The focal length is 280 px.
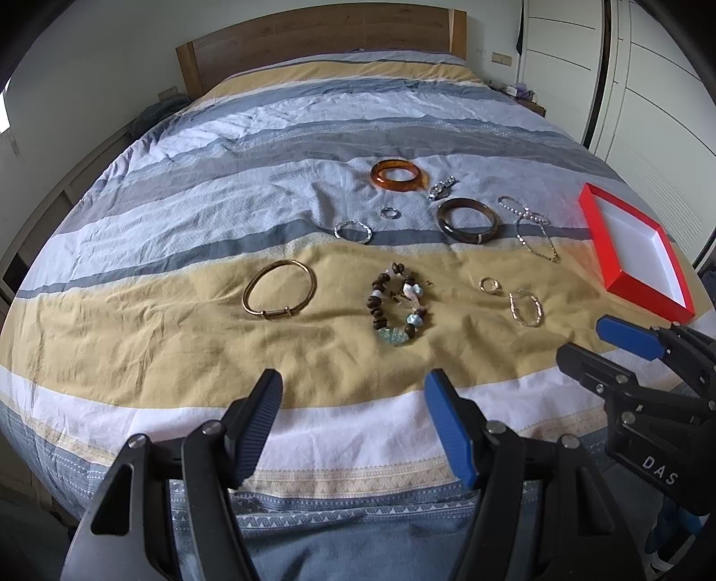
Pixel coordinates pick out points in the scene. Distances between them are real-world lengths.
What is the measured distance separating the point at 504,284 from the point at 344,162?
30.0 centimetres

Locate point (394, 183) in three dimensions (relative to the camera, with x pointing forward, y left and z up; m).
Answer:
(0.348, -0.054, 0.159)

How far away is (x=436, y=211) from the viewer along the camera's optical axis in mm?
315

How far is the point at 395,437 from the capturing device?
16.1 cm

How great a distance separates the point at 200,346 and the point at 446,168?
0.405 metres

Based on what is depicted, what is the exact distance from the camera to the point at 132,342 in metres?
0.223

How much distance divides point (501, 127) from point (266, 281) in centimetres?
68.1

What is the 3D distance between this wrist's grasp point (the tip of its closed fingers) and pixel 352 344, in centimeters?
8.0

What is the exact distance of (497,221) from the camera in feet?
0.962

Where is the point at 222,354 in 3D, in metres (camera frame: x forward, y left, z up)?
(0.211, 0.111, -0.046)

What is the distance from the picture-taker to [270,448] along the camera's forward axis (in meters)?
0.164

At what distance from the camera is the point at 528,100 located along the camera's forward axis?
1.215m

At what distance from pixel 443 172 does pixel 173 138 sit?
94.6cm

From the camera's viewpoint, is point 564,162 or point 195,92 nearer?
point 564,162

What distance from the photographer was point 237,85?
0.988m

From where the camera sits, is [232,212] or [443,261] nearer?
[443,261]

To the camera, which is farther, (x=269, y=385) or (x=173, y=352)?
(x=173, y=352)

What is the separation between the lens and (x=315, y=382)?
7.63 inches

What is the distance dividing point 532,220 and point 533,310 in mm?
150

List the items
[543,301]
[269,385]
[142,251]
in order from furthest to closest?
[142,251], [543,301], [269,385]

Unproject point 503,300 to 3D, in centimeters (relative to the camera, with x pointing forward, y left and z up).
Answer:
(23.3, -14.0, 0.0)

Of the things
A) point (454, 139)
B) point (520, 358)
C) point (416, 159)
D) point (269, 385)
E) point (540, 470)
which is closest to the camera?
point (540, 470)

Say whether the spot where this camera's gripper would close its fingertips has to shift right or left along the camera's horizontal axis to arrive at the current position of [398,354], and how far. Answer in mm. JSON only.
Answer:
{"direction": "right", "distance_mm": 33}

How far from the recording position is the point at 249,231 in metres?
0.301

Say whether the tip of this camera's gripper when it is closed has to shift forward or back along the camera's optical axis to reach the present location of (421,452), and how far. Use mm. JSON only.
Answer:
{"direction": "forward", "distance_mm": 21}

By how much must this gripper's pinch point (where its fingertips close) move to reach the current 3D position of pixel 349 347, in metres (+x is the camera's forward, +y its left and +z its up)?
(0.079, 0.003, -0.001)

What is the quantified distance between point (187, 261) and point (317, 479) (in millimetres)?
277
